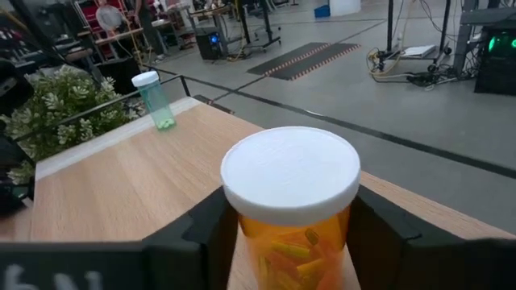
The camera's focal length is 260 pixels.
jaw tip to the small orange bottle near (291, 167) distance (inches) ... 1.2
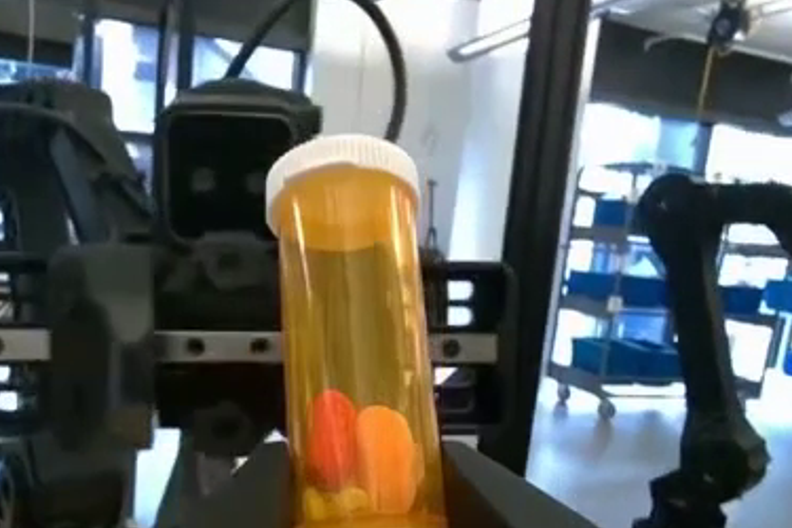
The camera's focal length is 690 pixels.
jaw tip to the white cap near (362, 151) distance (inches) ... 2.1
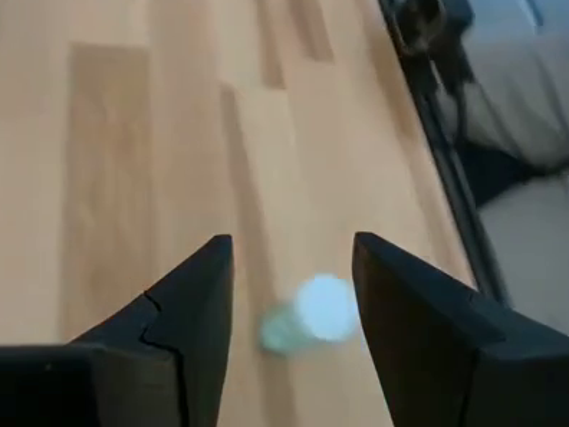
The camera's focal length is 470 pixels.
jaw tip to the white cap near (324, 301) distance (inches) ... 3.0
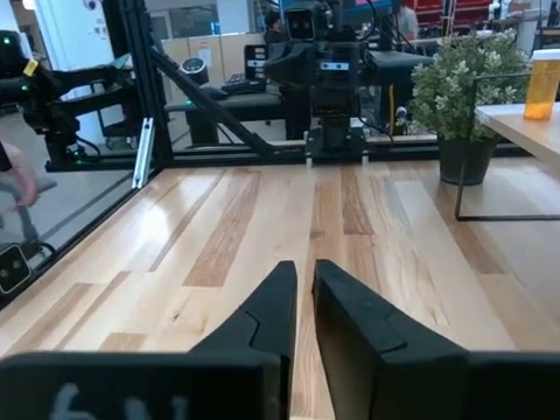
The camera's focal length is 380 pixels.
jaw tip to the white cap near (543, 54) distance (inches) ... 14.6
